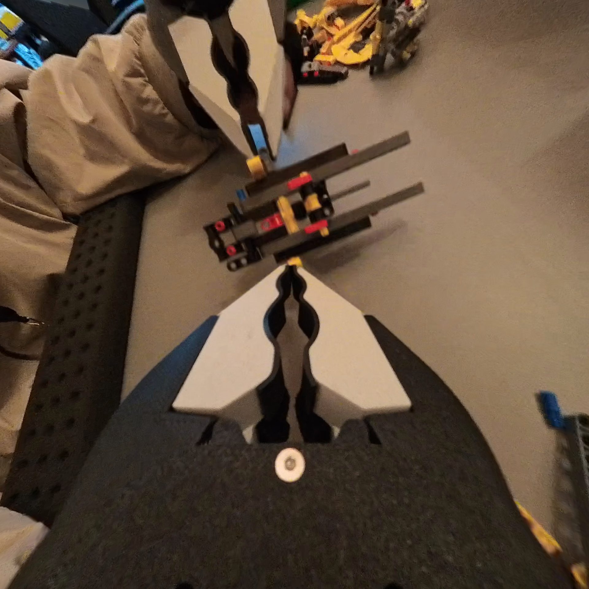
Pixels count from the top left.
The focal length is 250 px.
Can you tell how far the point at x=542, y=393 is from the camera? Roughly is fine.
~12 cm
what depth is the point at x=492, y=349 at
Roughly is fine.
~14 cm
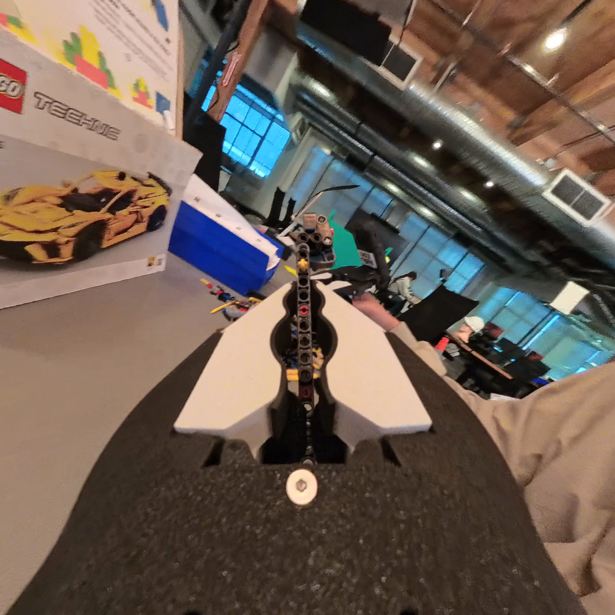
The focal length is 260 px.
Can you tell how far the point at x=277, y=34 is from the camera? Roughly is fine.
~436 cm
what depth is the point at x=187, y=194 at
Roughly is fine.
~60 cm
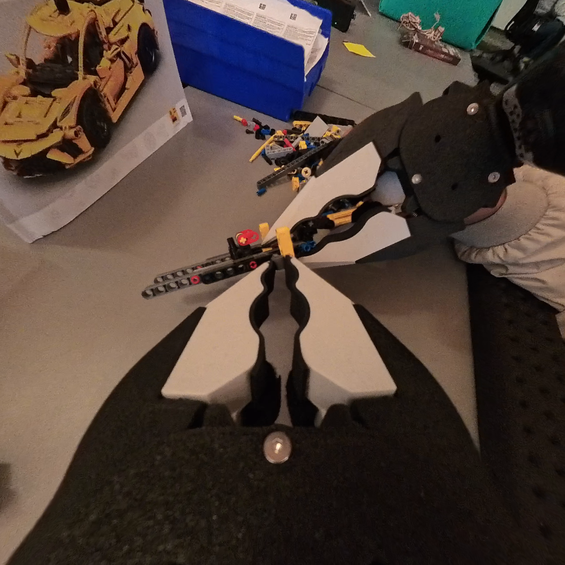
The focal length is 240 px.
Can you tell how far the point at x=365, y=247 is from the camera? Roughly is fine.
~17 cm
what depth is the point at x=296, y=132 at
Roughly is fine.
~38 cm
